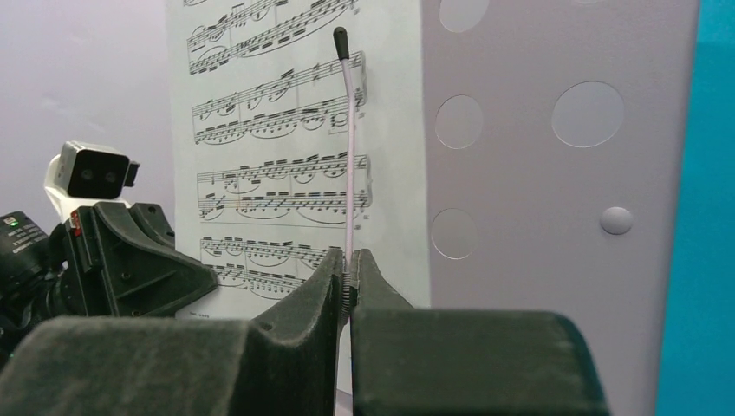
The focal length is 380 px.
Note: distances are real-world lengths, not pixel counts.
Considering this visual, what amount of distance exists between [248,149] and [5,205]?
2.148 feet

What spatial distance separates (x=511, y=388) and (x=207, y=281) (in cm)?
25.7

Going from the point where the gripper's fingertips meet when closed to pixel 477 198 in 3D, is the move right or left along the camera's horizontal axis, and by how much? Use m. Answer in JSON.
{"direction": "right", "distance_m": 0.055}

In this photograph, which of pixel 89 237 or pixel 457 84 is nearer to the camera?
pixel 457 84

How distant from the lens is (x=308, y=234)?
20.3 cm

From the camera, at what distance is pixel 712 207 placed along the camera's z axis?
118 millimetres

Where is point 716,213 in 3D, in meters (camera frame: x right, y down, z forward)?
(0.110, 0.001, 0.117)

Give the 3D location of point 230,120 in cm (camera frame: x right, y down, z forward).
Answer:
(-8.6, -5.6, 23.2)

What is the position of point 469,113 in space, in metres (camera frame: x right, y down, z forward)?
(0.044, -0.043, 0.164)

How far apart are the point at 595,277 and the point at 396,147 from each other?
0.094 meters

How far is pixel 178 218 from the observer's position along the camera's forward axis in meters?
0.275

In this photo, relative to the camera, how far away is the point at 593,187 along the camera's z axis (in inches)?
5.43

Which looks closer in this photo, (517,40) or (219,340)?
(219,340)

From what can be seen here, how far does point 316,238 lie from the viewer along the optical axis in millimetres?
200

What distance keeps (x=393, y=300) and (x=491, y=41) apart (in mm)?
126

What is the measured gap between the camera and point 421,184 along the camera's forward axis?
161 mm

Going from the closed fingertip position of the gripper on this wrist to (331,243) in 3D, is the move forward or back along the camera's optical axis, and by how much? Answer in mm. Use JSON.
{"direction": "forward", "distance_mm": 46}

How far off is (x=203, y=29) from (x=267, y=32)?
6.3 centimetres

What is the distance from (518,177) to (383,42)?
82mm

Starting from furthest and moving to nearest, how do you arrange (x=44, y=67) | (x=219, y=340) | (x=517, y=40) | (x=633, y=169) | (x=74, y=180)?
(x=44, y=67), (x=74, y=180), (x=517, y=40), (x=633, y=169), (x=219, y=340)

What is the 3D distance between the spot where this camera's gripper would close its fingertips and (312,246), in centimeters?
5.8

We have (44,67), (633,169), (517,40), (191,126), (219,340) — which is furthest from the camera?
(44,67)

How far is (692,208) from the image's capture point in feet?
0.397

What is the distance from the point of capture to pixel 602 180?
0.136 m

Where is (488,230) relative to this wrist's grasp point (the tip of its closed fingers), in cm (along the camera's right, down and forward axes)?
(6.0, -1.0, 1.3)

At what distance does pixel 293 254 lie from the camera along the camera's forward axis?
0.695 ft

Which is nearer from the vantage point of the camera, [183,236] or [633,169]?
[633,169]
